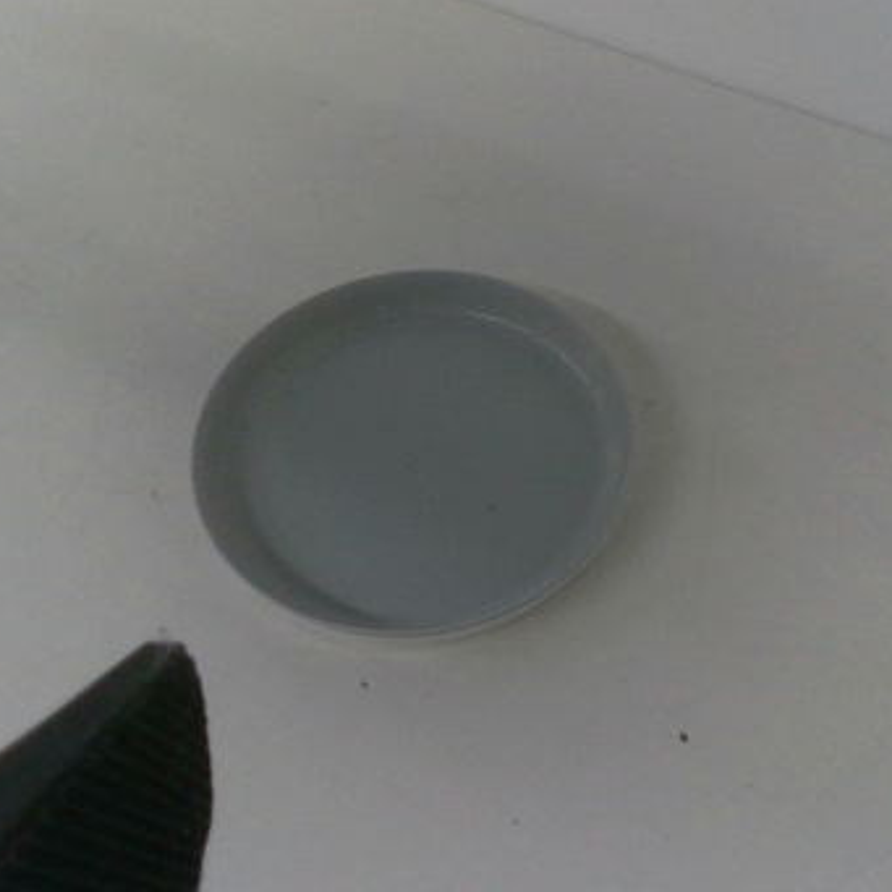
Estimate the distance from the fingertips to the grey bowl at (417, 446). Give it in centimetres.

around 39.5 centimetres

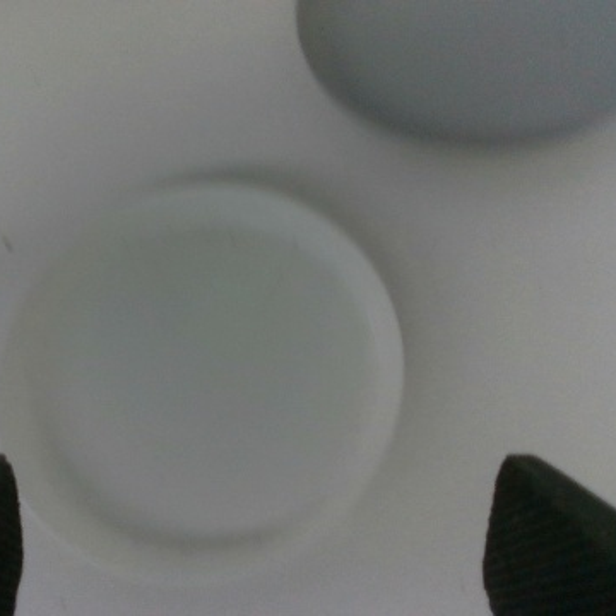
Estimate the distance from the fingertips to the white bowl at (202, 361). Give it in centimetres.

around 24.2 centimetres

